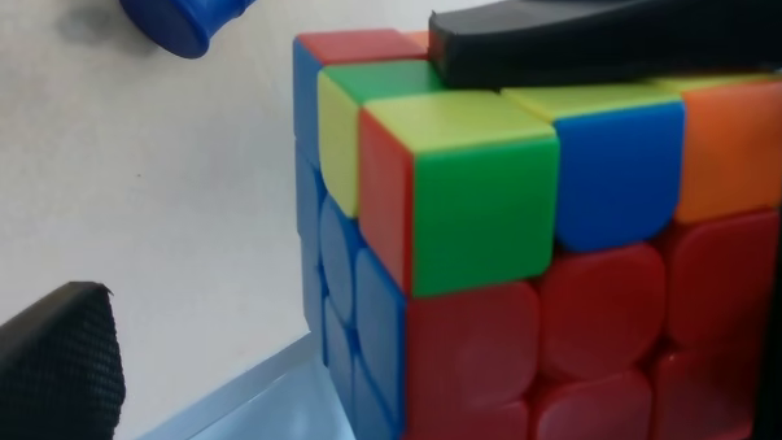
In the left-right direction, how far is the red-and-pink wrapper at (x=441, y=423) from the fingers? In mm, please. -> I can't find the red-and-pink wrapper in this picture.
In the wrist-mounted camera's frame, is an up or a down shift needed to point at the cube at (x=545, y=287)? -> up
